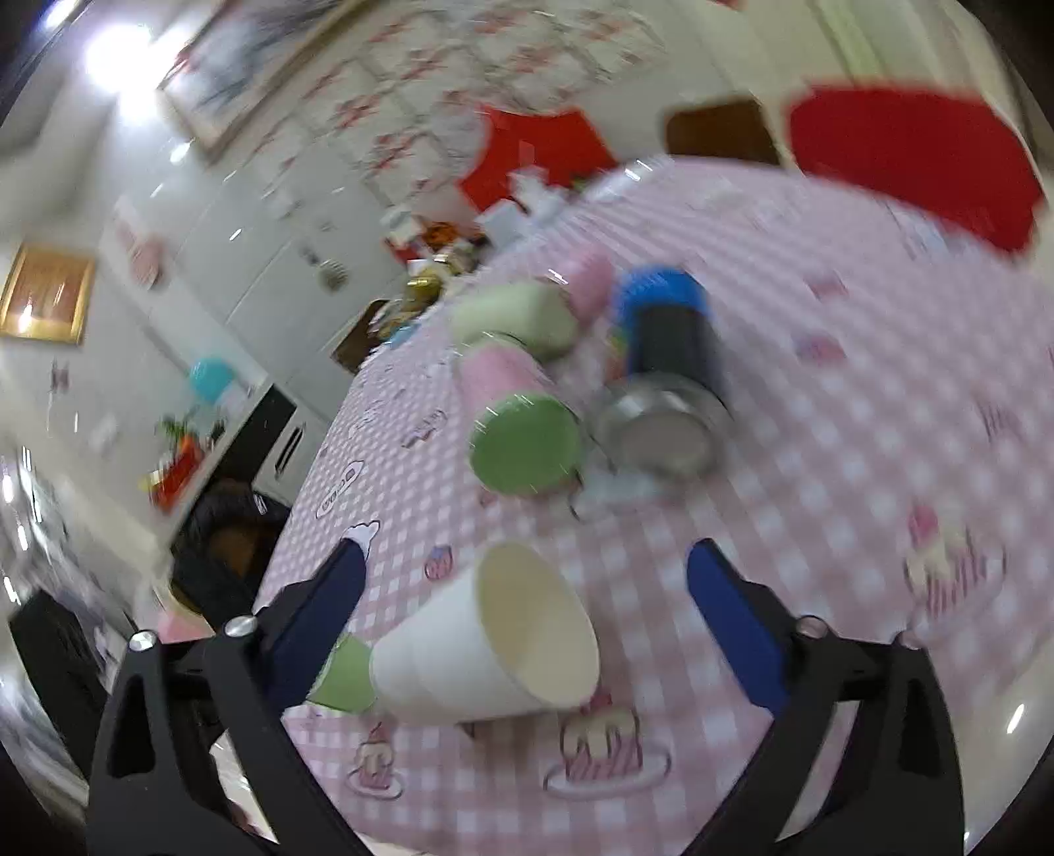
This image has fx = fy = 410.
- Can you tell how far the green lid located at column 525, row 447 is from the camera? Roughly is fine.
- Around 0.23m.
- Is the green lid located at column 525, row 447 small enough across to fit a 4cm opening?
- No.
